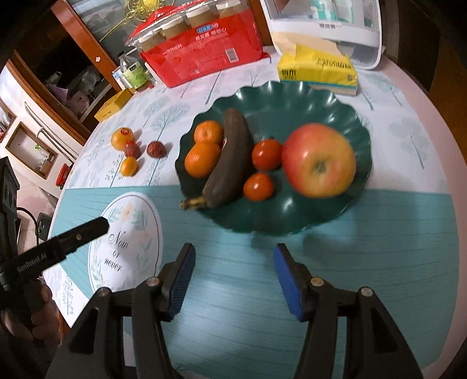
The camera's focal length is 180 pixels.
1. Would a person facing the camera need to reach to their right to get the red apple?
no
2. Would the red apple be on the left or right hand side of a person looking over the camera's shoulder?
right
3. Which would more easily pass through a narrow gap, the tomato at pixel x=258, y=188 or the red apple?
the tomato
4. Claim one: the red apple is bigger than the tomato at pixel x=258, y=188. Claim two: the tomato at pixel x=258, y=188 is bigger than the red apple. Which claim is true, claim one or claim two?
claim one
